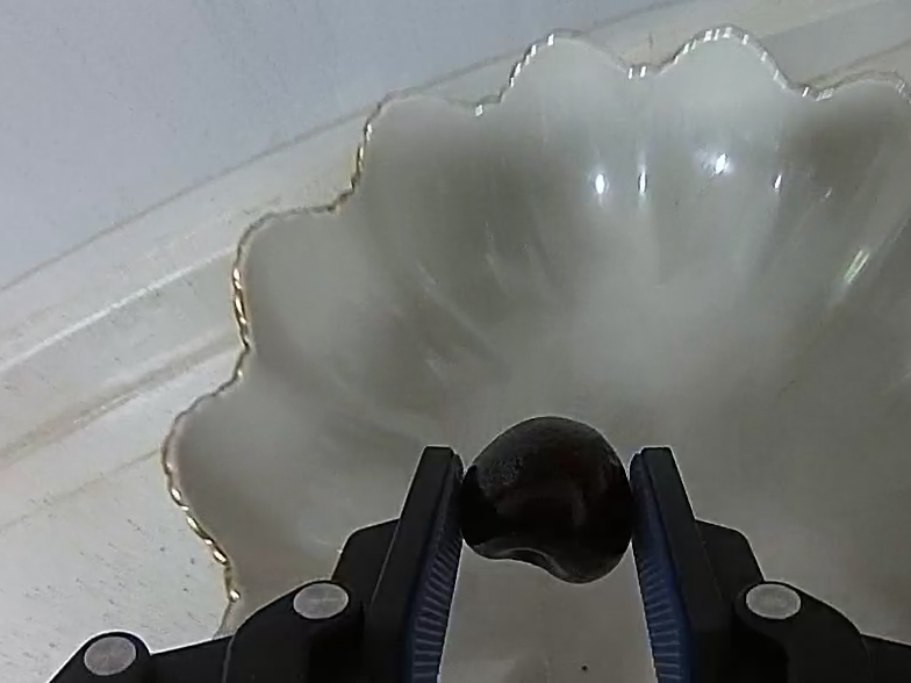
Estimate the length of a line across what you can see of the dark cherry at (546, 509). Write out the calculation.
Real span ≈ 2.5 cm
Edge pixels: (530, 565), (574, 420)
Apparent span = √((574 - 530)² + (565 - 420)²) = 152 px
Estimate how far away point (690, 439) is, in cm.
22.2
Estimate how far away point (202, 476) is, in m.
0.154
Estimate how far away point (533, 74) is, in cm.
23.2
